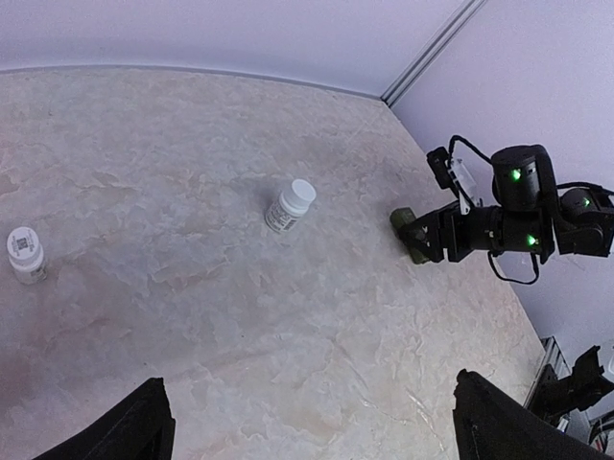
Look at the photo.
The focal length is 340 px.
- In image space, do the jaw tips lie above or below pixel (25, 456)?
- In the camera image, the jaw tips are above pixel (25, 456).
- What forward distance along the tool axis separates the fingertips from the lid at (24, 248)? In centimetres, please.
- 9.1 centimetres ahead.
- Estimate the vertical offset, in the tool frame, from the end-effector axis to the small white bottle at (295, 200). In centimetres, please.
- Go 3.5 centimetres down.
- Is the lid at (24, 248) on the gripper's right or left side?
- Easy: left.
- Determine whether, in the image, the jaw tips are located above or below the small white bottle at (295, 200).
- The jaw tips appear below the small white bottle at (295, 200) in the image.
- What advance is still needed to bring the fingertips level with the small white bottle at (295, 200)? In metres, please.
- Approx. 0.257 metres.
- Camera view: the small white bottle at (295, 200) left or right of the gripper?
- Left, as far as I can tell.
